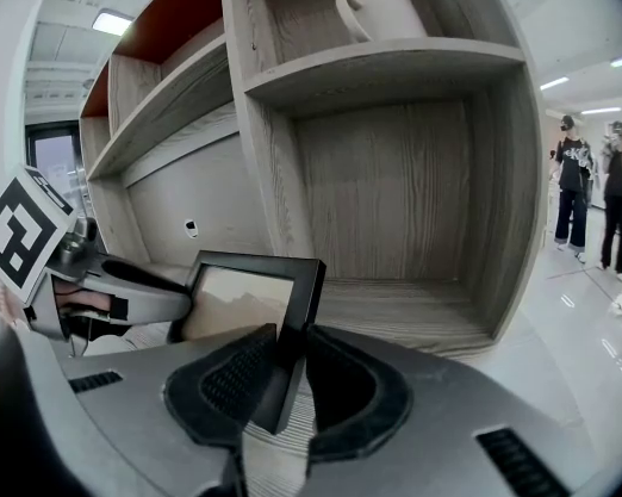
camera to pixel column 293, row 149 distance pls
0.223m.
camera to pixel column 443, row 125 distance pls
0.183m.
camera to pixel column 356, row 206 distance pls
0.263m.
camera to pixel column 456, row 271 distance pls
0.253m.
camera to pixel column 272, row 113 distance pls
0.162m.
